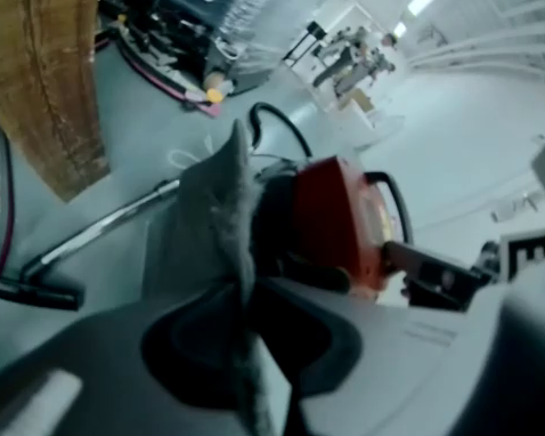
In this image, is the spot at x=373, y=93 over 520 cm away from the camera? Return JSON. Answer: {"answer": false}
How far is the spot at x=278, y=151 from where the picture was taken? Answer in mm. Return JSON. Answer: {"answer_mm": 839}
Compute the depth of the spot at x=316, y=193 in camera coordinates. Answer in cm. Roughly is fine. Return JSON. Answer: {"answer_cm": 18}
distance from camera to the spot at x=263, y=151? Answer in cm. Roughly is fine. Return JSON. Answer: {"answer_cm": 76}
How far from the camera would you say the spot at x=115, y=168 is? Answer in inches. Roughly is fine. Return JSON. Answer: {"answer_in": 13}
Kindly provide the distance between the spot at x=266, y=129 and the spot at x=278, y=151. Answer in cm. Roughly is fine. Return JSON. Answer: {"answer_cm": 14}
